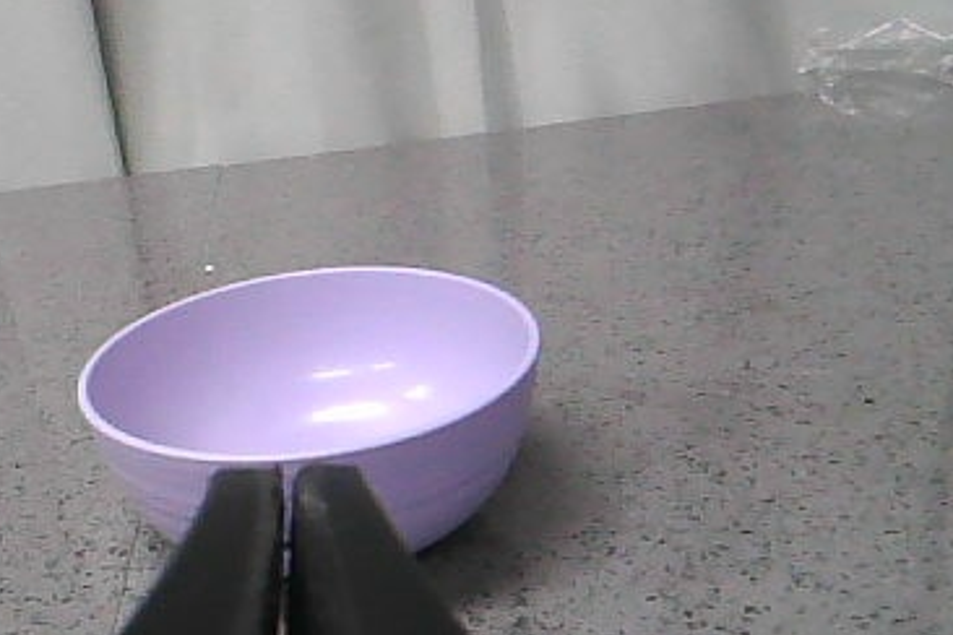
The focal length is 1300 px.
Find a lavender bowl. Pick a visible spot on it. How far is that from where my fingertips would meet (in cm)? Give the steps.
Where the fingertips would meet: at (291, 564), depth ≈ 12.0 cm
Lavender bowl: at (391, 373), depth ≈ 41.9 cm
Forward = object depth − fingertip depth = 41.9 − 12.0 = 29.9 cm
Right of the fingertips ≈ 3.3 cm
Down from the fingertips ≈ 1.3 cm
Total distance = √(forward² + right² + down²) = √(29.9² + 3.3² + 1.3²) = 30.1 cm
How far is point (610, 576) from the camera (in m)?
0.348
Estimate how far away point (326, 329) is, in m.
0.427
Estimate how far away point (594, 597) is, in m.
0.341
